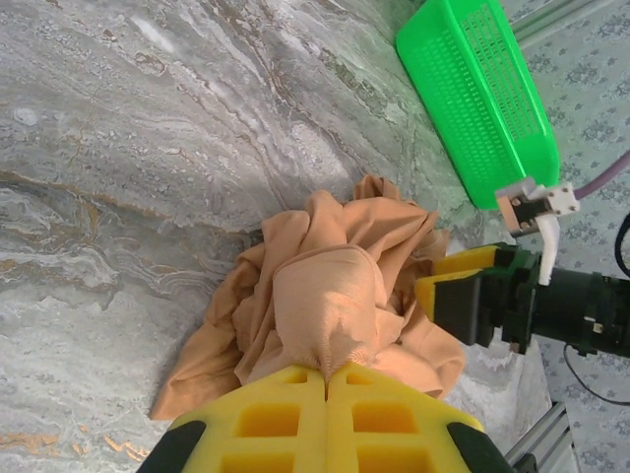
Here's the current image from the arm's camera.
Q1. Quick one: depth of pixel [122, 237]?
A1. 23.6 cm.

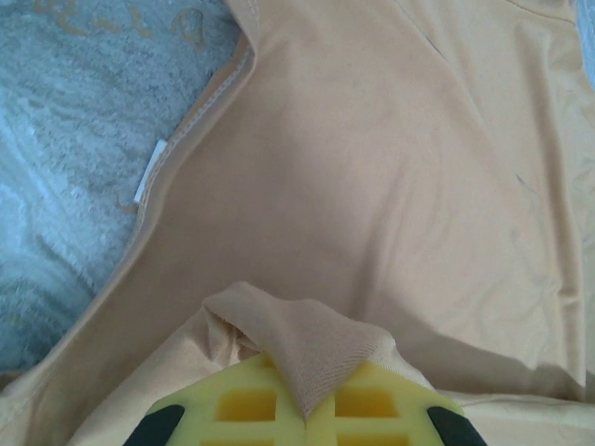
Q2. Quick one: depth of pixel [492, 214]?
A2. 25.0 cm.

